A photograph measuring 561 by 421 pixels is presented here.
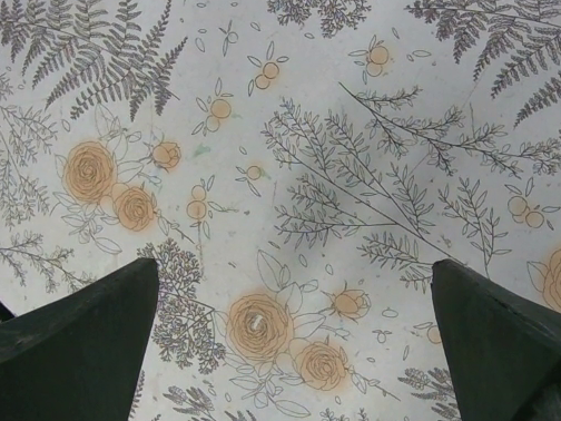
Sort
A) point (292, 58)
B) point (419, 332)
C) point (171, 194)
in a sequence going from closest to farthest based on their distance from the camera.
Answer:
1. point (419, 332)
2. point (292, 58)
3. point (171, 194)

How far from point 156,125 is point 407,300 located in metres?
0.180

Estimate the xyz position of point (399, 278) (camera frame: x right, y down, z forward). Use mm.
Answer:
(63, 36, 254)

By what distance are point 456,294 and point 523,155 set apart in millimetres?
142

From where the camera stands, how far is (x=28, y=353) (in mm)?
80

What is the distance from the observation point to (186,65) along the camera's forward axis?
29.2cm

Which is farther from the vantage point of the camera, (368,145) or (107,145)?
(107,145)

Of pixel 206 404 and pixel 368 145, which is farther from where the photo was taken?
pixel 206 404

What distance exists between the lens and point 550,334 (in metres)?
0.085

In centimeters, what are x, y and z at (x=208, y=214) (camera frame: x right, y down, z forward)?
(-4.2, 0.2, 28.8)

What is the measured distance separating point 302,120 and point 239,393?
16.2 cm

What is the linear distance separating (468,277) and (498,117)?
14.8 centimetres

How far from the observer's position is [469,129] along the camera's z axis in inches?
9.56

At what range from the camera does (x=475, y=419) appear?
0.112m

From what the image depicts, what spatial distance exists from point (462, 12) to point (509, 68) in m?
0.038

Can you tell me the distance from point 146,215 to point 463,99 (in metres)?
0.195

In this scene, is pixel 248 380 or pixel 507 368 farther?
pixel 248 380

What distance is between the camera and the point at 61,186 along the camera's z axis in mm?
320

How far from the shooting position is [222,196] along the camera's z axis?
0.935ft

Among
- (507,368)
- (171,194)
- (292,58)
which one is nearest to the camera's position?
(507,368)

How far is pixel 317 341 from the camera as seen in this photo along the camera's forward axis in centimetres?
26.8

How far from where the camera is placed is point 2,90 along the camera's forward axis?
33.5 centimetres

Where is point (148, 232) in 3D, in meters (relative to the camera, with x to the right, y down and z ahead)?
(-0.081, 0.013, 0.300)
